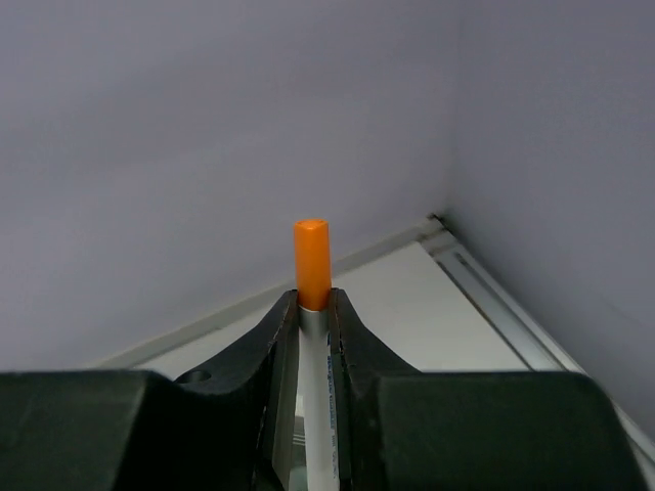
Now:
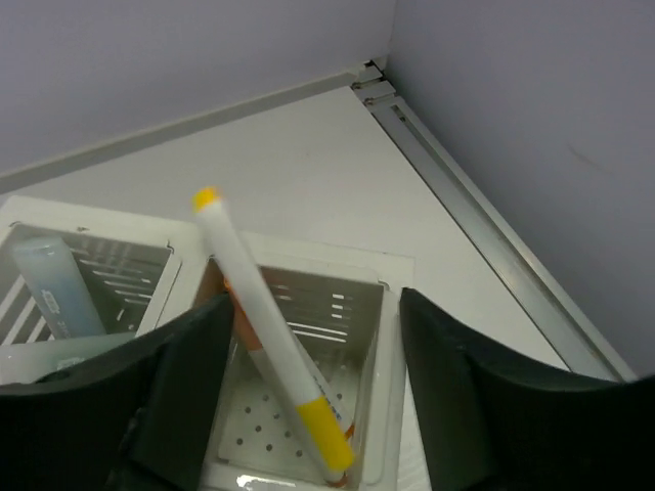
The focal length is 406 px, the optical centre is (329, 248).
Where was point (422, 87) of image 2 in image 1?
[477, 236]
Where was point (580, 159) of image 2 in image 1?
[615, 309]
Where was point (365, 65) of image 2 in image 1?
[429, 219]
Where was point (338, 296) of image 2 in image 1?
hidden
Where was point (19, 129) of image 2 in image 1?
[183, 300]
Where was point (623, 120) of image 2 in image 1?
[640, 287]
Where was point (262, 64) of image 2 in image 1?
[349, 232]
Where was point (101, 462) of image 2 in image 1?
on the gripper
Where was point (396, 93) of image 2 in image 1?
[457, 242]
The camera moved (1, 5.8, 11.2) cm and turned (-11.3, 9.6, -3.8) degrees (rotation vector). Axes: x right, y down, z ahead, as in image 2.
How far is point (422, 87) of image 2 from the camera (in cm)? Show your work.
Match in image 1: (477, 236)
Lens distortion: small
Without the rotation = (477, 236) rotated by (11.3, -9.6, 3.8) degrees = (409, 164)
Shift in y = 164 - 87 = 77 px
Pixels from centre = 164 - 248 = -84 px
Depth = (focal length × move down - pixels from centre × move ahead) / shift = (406 × 5.8 - (-84) × 11.2) / 77 = (2354.8 - (-940.8)) / 77 = 3295.6 / 77 = 42.8 cm
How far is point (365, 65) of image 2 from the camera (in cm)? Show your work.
Match in image 1: (429, 219)
Lens distortion: small
Without the rotation = (429, 219) rotated by (11.3, -9.6, 3.8) degrees = (365, 143)
Shift in y = 143 - 65 = 78 px
Pixels from centre = 143 - 248 = -105 px
Depth = (focal length × move down - pixels from centre × move ahead) / shift = (406 × 5.8 - (-105) × 11.2) / 78 = (2354.8 - (-1176)) / 78 = 3530.8 / 78 = 45.3 cm
